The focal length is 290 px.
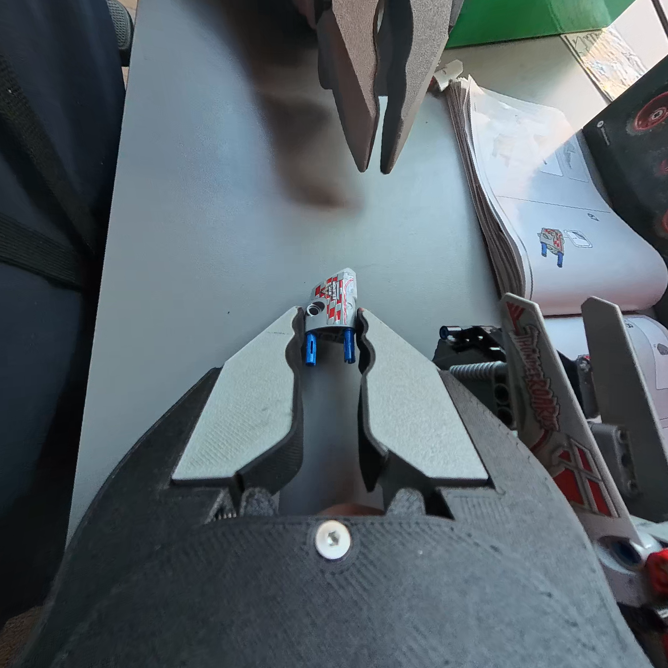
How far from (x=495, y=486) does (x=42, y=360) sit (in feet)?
0.54

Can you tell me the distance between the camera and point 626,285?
20.0 cm

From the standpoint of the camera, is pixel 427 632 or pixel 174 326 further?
pixel 174 326

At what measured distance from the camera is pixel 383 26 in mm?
165

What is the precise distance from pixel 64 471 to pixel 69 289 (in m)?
0.08

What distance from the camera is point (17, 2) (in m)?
0.11

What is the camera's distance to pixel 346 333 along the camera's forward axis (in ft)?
0.44

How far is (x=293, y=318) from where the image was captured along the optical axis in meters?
0.12

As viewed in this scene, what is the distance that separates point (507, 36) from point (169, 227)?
0.34 metres

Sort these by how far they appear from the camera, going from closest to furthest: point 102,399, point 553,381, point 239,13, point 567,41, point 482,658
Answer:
point 482,658 → point 553,381 → point 102,399 → point 239,13 → point 567,41

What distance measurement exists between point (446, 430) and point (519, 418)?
0.04 m

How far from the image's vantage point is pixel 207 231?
15.2 centimetres

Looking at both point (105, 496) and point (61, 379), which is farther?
point (61, 379)

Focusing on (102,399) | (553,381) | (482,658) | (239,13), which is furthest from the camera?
(239,13)

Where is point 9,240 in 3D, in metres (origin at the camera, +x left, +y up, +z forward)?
(0.116, 0.033, 0.104)

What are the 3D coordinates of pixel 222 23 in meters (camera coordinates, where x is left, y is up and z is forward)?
(0.071, 0.198, 0.191)

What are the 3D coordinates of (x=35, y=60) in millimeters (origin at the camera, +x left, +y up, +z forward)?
(118, 108, 117)

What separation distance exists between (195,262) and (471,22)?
285 mm

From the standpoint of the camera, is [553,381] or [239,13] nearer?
[553,381]

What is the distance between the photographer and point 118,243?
13.8 centimetres

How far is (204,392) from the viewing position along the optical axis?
8.5 cm

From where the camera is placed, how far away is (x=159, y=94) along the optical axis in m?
0.17

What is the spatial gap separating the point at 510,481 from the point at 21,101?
21.1cm
